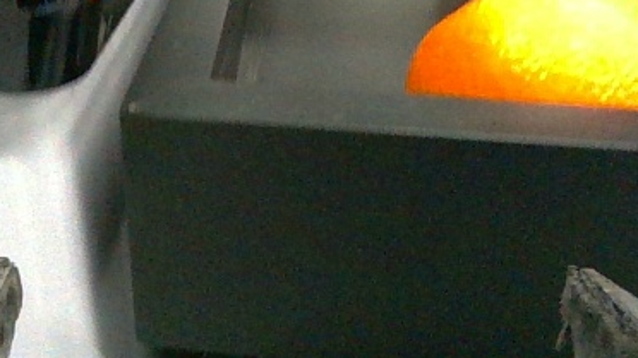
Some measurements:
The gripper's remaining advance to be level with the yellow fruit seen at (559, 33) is 114 millimeters.
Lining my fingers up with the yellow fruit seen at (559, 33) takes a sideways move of 90 millimeters right.
